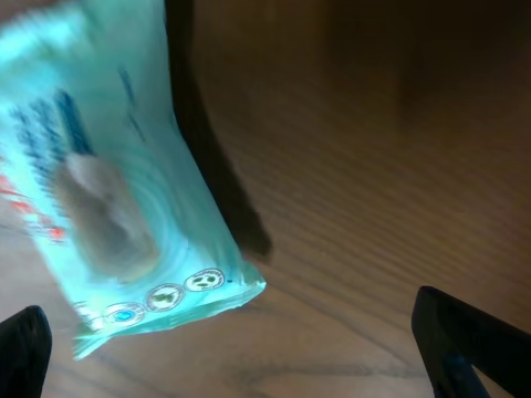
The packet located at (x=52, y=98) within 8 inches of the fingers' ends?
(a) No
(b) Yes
b
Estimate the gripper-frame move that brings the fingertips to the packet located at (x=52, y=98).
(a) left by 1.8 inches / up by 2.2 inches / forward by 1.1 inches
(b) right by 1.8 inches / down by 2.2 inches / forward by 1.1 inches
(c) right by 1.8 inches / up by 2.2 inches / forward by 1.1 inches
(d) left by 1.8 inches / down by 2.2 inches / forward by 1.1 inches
a
